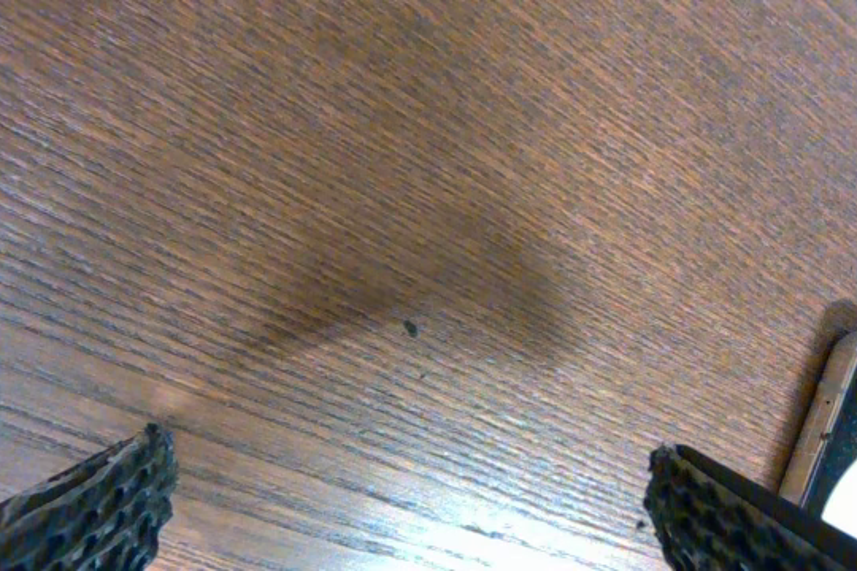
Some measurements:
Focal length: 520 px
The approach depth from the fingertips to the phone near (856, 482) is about 3 centimeters.
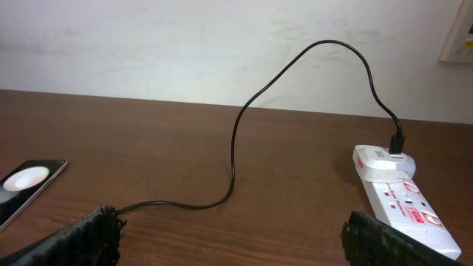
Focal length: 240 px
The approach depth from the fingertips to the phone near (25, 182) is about 22 centimeters.
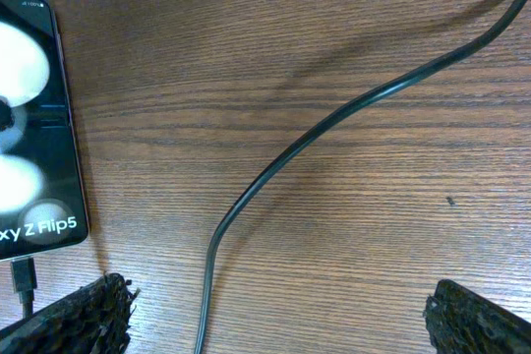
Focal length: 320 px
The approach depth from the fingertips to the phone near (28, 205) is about 9 centimeters.
